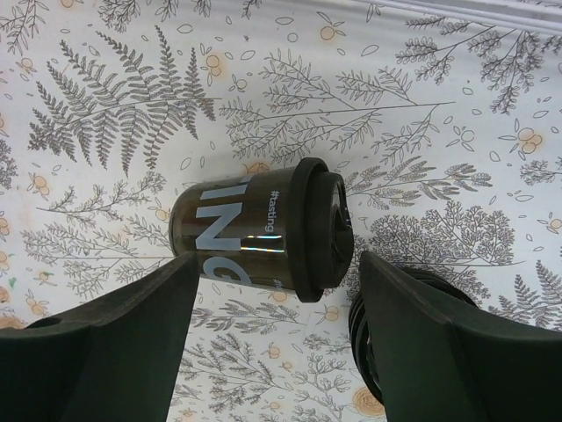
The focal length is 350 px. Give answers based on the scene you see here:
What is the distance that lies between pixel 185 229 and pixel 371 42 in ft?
0.549

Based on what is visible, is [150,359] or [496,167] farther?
[496,167]

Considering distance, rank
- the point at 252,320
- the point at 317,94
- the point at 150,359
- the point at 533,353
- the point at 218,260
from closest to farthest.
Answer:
the point at 533,353
the point at 150,359
the point at 218,260
the point at 317,94
the point at 252,320

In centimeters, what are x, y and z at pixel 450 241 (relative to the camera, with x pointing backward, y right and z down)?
(-26.1, 12.9, 2.0)

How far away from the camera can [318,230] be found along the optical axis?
0.180 meters

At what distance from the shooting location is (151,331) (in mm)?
96

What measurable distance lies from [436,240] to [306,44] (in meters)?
0.170

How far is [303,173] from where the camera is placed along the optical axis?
0.614 ft

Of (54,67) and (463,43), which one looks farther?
(54,67)

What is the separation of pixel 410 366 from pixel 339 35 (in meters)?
0.203

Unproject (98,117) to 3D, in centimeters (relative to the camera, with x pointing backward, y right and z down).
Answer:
(-25.8, -13.8, -7.3)

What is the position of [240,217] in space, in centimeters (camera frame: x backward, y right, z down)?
(-19.3, -2.3, 0.2)

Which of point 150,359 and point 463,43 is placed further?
point 463,43

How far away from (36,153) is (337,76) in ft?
0.796

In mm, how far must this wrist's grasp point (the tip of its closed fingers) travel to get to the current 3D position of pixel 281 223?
34

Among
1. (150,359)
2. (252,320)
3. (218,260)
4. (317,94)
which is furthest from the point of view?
(252,320)

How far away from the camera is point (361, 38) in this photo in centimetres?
22.0

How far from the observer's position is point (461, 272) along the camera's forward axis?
0.882ft

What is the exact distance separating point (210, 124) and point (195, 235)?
89 millimetres

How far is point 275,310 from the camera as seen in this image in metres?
0.302

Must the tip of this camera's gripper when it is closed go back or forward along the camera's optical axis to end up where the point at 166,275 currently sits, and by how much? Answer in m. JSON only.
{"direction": "back", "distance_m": 0.038}

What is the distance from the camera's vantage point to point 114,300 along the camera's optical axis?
9.0 centimetres

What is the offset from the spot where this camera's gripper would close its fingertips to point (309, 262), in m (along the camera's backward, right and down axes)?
(-0.036, 0.016, 0.006)

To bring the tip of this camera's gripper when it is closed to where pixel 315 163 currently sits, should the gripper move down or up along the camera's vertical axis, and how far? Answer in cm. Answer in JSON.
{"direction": "up", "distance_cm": 4.9}

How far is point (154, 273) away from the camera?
0.114 meters

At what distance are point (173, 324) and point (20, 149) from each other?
0.830ft

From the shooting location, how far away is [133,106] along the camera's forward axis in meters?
0.252
